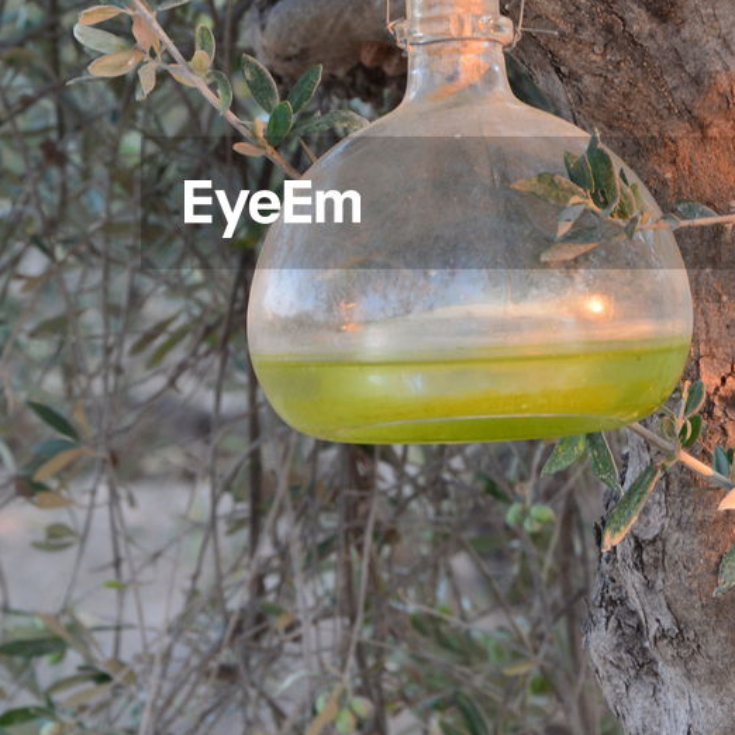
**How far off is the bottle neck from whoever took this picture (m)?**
about 1.110 m

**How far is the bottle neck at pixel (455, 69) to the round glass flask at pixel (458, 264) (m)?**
about 0.120 m

